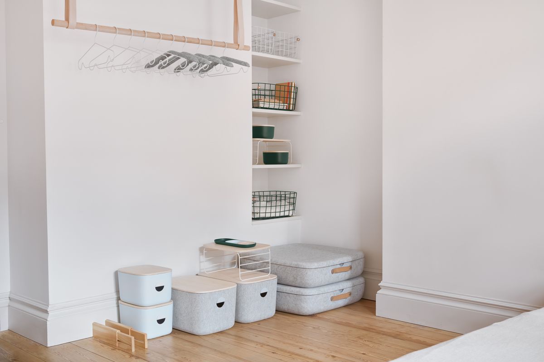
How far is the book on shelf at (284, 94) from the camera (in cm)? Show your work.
Opposite edges: (287, 82), (287, 109)
True size ≈ 20.4 cm
Size in the image = 109 − 82 = 27 px
Focal length ≈ 520 px
Distance = focal length × true size ÷ size in the image = 520 × 20.4 ÷ 27 = 392.9 cm
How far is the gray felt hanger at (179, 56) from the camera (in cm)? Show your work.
Opposite edges: (160, 65), (197, 61)
True size ≈ 20.2 cm
Size in the image = √((197 − 160)² + (65 − 61)²) = 37 px
Distance = focal length × true size ÷ size in the image = 520 × 20.2 ÷ 37 = 283.9 cm
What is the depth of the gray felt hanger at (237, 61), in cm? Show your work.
Opposite edges: (220, 57), (250, 65)
True size ≈ 17.4 cm
Size in the image = √((250 − 220)² + (65 − 57)²) = 31 px
Distance = focal length × true size ÷ size in the image = 520 × 17.4 ÷ 31 = 291.9 cm
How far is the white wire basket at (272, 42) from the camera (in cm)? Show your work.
Opposite edges: (251, 38), (298, 46)
True size ≈ 35.6 cm
Size in the image = √((298 − 251)² + (46 − 38)²) = 48 px
Distance = focal length × true size ÷ size in the image = 520 × 35.6 ÷ 48 = 385.7 cm
